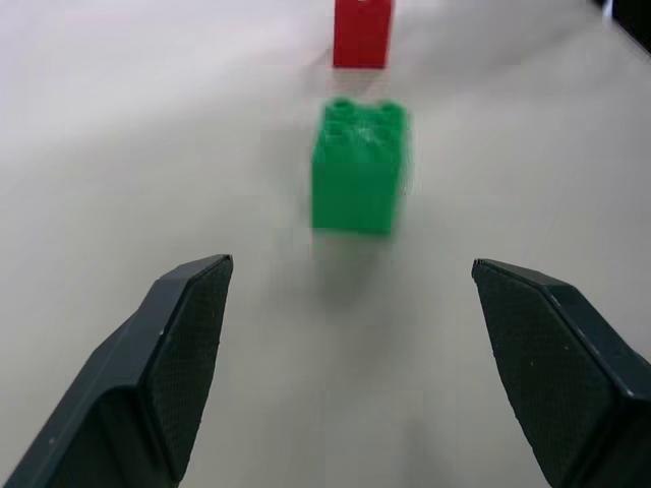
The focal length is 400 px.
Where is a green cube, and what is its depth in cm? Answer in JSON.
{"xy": [362, 142], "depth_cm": 14.6}
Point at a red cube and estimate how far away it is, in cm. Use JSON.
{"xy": [362, 20], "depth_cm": 23.8}
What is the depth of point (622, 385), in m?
0.057
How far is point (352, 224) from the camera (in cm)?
16.3
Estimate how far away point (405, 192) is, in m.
0.178
